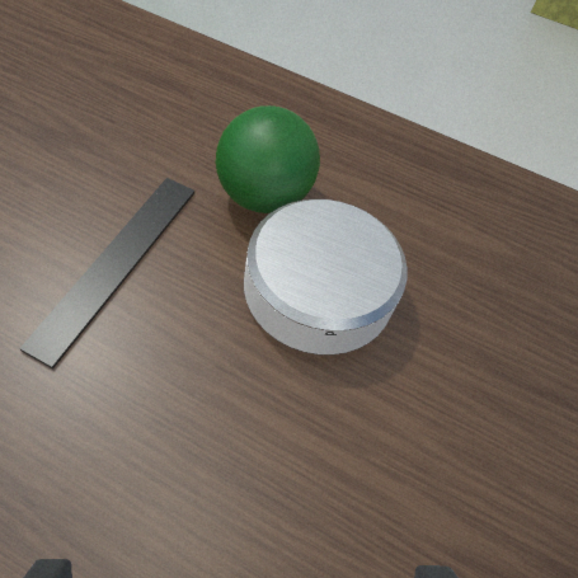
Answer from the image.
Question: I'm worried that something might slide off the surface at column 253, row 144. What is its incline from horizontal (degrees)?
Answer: 35 deg

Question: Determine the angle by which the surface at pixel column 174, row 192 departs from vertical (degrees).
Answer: 90 deg

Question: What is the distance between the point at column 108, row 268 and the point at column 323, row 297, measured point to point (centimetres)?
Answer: 12 centimeters

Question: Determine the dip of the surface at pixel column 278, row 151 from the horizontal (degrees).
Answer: 37 deg

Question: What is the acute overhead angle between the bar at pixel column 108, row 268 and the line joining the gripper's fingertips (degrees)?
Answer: 62 deg

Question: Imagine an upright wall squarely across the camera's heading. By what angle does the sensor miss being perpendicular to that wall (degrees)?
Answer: 34 deg

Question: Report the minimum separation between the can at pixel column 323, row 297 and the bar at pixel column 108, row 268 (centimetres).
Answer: 6 centimeters

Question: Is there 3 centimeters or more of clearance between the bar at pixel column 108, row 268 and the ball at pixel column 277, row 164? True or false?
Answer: false

